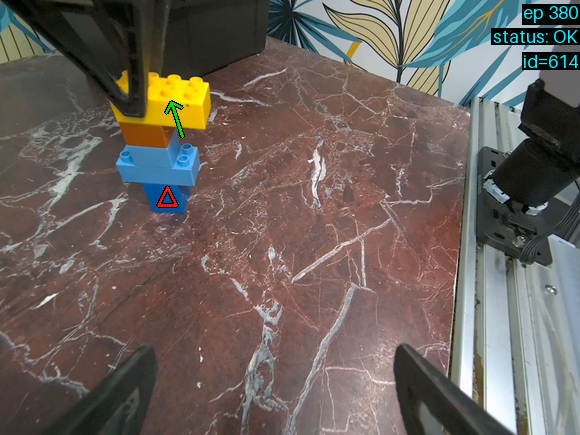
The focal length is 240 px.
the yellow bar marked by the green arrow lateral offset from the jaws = left by 7.0 centimetres
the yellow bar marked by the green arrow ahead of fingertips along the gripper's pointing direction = 12.0 centimetres
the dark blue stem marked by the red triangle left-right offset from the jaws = left by 10.3 centimetres
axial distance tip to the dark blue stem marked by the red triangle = 15.8 centimetres
